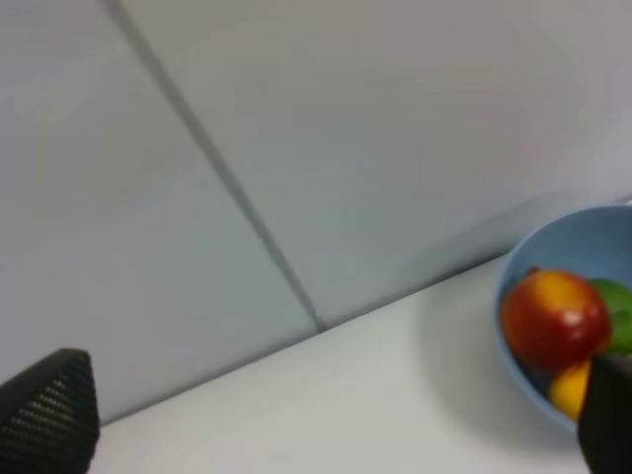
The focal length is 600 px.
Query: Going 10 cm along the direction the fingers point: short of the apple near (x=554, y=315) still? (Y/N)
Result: Y.
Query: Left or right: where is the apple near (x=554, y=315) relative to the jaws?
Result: Right.
